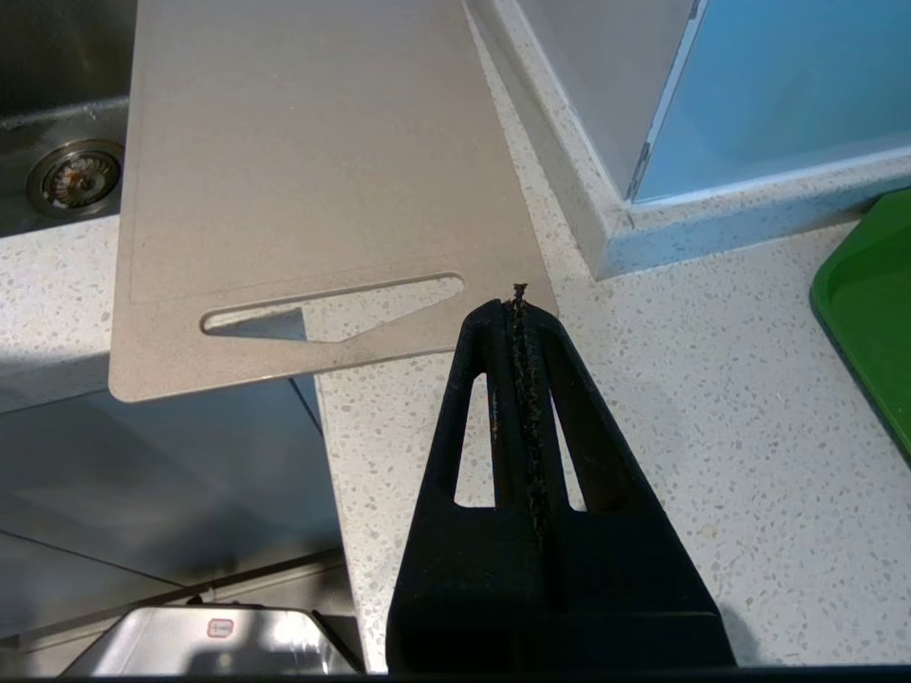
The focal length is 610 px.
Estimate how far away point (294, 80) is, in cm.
43.4
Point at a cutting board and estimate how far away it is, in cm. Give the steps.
Location: (321, 178)
Edge pixels: (122, 200), (524, 200)
Apparent span = 524 - 122 = 402 px
True span ≈ 25.5 cm
Distance from the camera = focal length · true span / apparent span = 610 · 25.5 / 402 = 38.7 cm
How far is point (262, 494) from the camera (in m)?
0.625
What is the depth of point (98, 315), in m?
0.356
